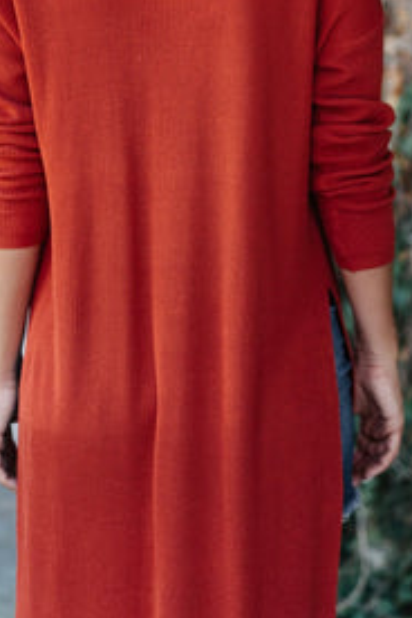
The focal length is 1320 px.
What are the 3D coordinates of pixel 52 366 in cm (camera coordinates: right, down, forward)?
(-18, 7, 158)

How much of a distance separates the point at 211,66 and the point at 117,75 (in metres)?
0.11

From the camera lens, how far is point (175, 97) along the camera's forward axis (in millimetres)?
1488

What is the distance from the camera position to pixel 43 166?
1.60 m

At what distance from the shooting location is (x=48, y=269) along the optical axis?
1.63 m

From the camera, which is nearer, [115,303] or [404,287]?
[115,303]

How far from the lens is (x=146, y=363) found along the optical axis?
1562 mm

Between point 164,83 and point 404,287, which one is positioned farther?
point 404,287

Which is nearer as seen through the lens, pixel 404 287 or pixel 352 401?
pixel 352 401

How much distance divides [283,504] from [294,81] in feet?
1.65

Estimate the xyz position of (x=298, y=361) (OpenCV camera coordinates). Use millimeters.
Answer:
(110, 61, 1583)

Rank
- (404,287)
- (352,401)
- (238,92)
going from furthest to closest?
1. (404,287)
2. (352,401)
3. (238,92)

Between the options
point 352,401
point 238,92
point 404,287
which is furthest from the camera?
point 404,287

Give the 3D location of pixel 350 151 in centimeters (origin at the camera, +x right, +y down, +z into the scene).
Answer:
(18, -19, 161)

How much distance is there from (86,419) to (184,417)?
4.6 inches

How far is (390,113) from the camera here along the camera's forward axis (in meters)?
1.66

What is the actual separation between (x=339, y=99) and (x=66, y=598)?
2.27 feet

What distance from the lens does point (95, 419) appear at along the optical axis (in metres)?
1.56

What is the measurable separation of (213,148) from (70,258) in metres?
0.21

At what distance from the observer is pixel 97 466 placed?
5.19ft

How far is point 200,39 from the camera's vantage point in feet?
4.81

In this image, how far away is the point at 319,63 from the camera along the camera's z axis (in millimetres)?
1566

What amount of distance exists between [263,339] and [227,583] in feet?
0.96
